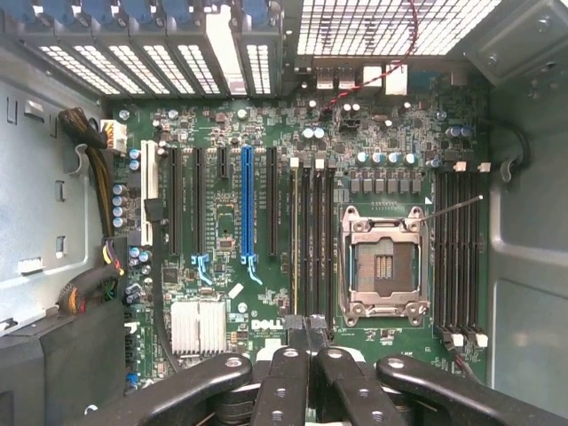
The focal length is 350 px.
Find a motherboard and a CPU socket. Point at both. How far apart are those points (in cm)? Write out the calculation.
Motherboard: pixel (300, 199), depth ≈ 29.8 cm
CPU socket: pixel (383, 250), depth ≈ 29.9 cm
Offset in the image plane ≈ 8.4 cm
Depth offset = 29.9 - 29.8 = 0.1 cm
Straight-line distance = √(offset in the image plane² + depth offset²) = √(8.4² + 0.1²) = 8.4 cm
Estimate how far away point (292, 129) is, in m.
0.300
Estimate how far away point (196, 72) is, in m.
0.243
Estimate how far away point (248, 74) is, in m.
0.247
